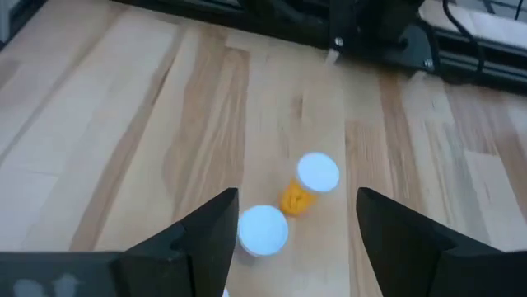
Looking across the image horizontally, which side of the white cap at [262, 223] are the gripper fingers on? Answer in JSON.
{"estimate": "right"}

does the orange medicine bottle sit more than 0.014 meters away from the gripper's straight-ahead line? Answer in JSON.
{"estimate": true}

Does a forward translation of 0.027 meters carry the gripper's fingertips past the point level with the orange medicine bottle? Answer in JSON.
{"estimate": false}

